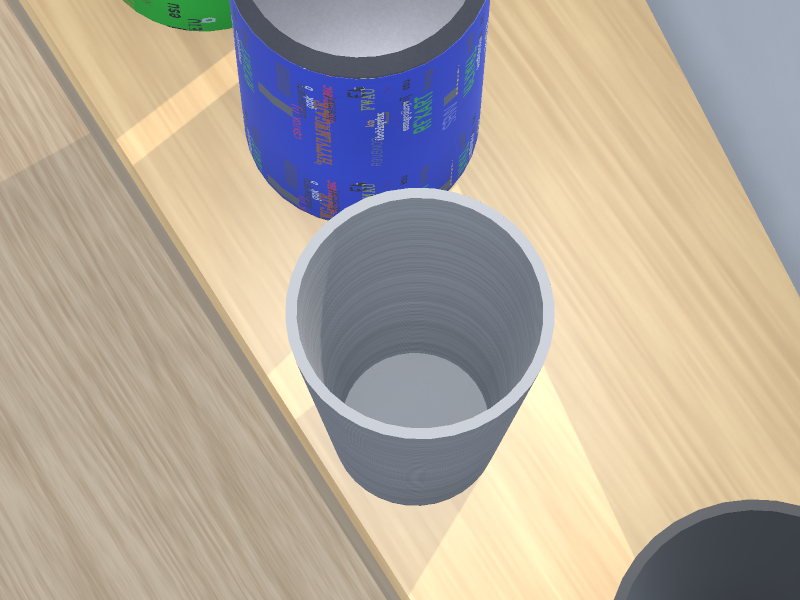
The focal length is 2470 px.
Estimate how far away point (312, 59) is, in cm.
66.8
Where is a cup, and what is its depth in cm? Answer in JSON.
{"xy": [418, 337], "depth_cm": 73.9}
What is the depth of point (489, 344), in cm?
71.8
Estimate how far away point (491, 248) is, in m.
0.676
